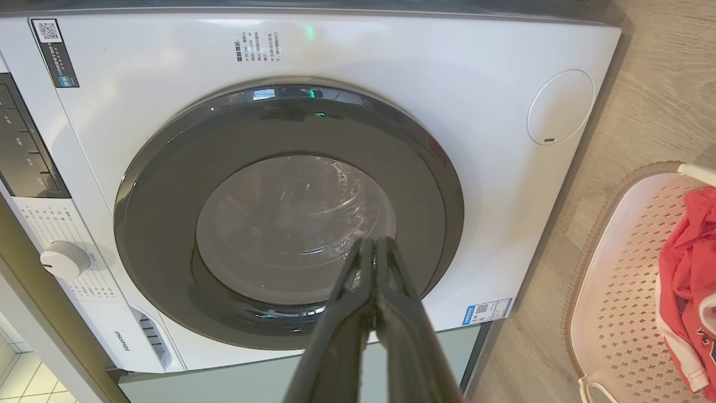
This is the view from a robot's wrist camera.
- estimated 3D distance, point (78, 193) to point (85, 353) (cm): 32.9
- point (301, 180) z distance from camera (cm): 50.6
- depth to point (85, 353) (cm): 60.2
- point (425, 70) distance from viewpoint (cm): 43.0
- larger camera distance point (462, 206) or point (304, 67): point (462, 206)
